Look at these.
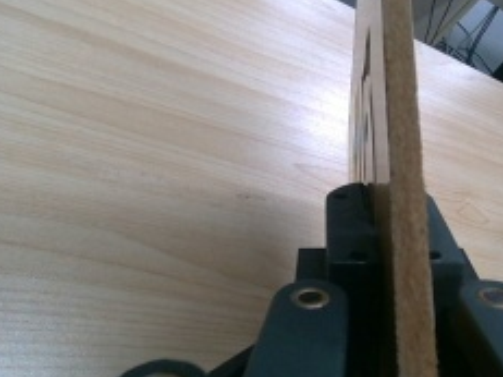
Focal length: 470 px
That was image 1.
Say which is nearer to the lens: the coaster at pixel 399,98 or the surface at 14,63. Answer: the coaster at pixel 399,98
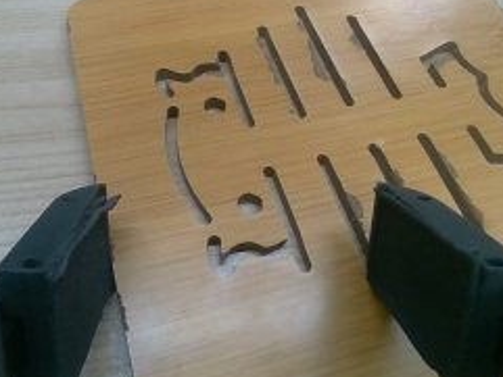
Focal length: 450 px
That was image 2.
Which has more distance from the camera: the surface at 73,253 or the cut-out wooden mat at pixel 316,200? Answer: the cut-out wooden mat at pixel 316,200
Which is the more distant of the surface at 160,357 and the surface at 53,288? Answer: the surface at 160,357
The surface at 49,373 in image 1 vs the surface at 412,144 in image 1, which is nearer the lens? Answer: the surface at 412,144 in image 1
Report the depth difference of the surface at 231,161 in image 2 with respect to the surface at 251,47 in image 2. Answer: approx. -21 mm
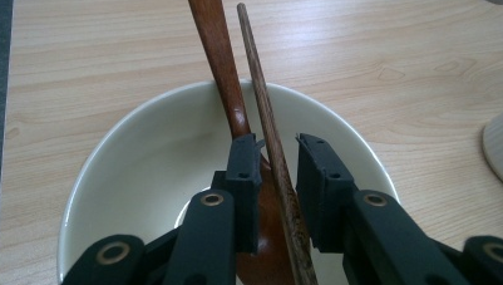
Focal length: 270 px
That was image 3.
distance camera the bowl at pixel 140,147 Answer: approx. 115 mm
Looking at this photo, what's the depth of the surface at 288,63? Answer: approx. 239 mm
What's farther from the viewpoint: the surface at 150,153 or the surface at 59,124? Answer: the surface at 59,124
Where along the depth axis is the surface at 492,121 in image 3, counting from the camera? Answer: approx. 222 mm
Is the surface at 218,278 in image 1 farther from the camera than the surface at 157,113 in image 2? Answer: yep
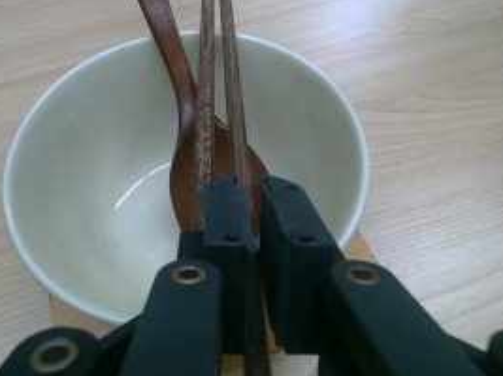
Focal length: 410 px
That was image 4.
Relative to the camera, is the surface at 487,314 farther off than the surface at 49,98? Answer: yep
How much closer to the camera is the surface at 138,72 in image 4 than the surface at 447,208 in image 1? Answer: 126 mm
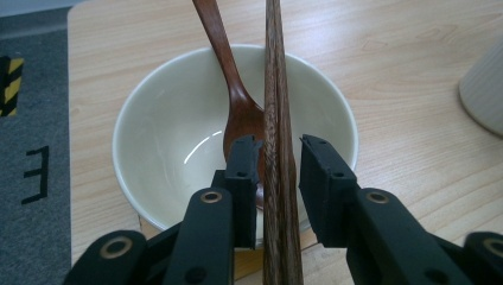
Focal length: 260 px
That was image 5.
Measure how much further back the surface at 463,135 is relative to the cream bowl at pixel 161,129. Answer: approx. 59 mm
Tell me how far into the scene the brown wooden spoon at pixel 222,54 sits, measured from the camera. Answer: approx. 153 mm
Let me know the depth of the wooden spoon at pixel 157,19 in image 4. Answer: approx. 159 mm
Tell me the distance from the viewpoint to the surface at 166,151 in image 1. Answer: approx. 217 mm
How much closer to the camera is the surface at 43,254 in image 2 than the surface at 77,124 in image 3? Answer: 114 mm
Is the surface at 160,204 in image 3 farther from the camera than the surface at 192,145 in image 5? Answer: nope
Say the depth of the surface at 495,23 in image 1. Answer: approx. 1769 mm
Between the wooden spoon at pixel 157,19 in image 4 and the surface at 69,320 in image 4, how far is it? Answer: approx. 131 mm
